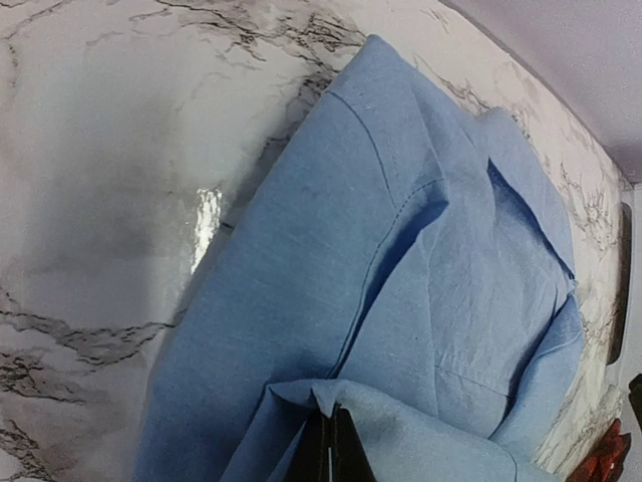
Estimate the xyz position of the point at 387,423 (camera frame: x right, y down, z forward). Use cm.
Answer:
(2.1, 6.1, 10.5)

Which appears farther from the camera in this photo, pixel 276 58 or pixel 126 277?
pixel 276 58

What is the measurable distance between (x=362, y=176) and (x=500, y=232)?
0.093 meters

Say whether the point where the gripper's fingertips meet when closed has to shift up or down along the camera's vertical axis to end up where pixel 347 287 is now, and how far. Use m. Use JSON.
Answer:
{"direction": "up", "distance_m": 0.040}

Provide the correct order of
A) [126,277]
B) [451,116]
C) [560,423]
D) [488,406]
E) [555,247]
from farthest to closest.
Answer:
[560,423]
[555,247]
[488,406]
[451,116]
[126,277]

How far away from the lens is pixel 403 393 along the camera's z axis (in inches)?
4.80

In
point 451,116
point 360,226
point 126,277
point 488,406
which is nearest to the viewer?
point 126,277

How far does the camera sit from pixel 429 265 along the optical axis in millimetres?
131

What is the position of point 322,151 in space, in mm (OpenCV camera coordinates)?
(-2, -31, 104)

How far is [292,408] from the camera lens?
9.4cm

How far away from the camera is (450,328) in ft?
0.463

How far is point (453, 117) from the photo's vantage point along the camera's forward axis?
137 mm

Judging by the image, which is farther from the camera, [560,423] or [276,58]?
[560,423]

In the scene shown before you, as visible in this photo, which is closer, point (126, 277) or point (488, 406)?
point (126, 277)

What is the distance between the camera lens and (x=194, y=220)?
10.3cm

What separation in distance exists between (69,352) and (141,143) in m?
0.070

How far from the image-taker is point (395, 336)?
0.395 feet

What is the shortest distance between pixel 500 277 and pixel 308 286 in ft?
0.364

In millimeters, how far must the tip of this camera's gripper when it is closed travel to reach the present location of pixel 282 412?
15

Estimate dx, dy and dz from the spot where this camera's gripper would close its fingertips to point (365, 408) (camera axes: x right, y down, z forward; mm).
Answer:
(11, -1, 8)

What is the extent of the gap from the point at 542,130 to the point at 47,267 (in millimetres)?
312

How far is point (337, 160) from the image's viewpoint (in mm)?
107

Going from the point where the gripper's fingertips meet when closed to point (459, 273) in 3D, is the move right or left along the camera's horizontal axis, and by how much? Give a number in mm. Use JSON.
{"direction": "right", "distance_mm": 58}

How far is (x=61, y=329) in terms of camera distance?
0.263ft

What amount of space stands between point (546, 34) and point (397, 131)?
0.216 metres

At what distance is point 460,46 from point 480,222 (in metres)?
0.117

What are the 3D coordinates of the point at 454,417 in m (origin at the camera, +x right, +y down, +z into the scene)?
(0.063, 0.084, 0.146)
